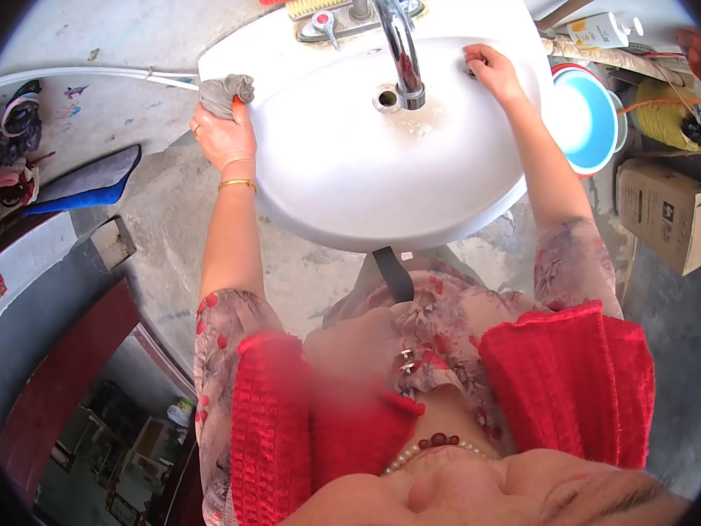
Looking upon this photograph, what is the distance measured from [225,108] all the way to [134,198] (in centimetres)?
140.8

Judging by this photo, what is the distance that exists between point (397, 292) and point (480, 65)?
0.363 m

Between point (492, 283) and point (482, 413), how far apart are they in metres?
1.383

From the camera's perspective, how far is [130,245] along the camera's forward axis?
4.322 feet

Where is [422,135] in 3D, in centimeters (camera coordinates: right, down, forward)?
(13.4, -24.3, 45.9)

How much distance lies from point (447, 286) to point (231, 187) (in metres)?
0.317

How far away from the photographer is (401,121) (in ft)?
1.507

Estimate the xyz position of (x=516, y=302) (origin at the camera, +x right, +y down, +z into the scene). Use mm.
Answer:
(190, 46, 266)

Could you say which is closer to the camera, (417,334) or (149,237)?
(417,334)

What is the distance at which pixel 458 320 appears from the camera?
244 mm

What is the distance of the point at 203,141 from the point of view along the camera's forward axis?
329mm

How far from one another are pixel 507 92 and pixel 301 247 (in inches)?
45.38

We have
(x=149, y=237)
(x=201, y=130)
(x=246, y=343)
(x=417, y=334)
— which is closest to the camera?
(x=246, y=343)

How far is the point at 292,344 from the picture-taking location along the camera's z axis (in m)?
0.186

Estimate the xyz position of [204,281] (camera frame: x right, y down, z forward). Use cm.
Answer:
(-16.4, 2.1, 27.1)

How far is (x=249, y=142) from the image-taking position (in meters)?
0.342

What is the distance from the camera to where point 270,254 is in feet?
4.357

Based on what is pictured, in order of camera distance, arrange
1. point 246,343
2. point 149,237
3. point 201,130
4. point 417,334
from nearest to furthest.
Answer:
point 246,343, point 417,334, point 201,130, point 149,237

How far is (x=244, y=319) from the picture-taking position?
25.1 cm

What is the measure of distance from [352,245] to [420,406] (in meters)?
0.300

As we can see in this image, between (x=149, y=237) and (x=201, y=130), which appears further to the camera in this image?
(x=149, y=237)

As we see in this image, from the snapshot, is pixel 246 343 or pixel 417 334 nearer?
pixel 246 343

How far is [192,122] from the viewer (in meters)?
0.316
